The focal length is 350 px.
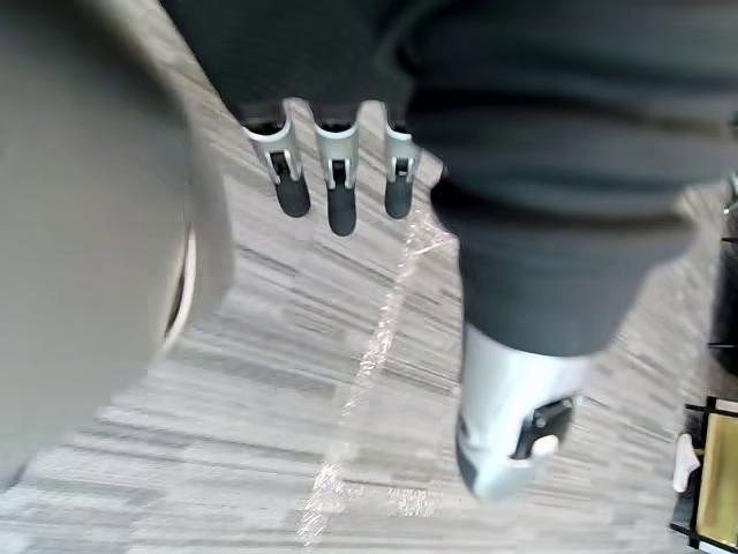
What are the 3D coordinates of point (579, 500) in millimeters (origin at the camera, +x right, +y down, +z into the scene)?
(628, 674, 1111)

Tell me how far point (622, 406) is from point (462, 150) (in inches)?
59.92

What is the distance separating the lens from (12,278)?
8.8cm

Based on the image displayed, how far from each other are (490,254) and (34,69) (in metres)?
0.12

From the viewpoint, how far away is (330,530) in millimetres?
671

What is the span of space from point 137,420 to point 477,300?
1.927 ft

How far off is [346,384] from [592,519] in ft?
3.47

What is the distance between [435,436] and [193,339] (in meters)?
0.56

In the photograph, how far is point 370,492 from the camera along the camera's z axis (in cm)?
72.3

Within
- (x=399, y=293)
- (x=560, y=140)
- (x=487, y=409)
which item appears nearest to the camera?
(x=560, y=140)

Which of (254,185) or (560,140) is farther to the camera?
(254,185)

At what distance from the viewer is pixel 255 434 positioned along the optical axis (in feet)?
1.93

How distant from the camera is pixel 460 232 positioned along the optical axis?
0.221 ft

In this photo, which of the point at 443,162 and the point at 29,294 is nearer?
the point at 443,162

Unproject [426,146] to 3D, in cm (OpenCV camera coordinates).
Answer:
(0.8, -2.5, 6.2)

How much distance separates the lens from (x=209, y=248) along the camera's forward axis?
182 mm

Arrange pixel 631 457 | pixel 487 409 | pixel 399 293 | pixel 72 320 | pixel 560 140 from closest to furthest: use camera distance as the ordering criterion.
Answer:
pixel 560 140, pixel 487 409, pixel 72 320, pixel 399 293, pixel 631 457

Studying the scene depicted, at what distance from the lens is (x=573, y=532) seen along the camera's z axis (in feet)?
3.60

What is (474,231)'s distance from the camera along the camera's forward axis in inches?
2.53

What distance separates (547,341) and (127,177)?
130 mm

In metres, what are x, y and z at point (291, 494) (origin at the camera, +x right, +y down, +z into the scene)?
(-0.159, 0.371, 0.627)

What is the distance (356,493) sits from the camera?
703mm

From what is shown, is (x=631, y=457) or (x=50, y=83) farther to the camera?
(x=631, y=457)
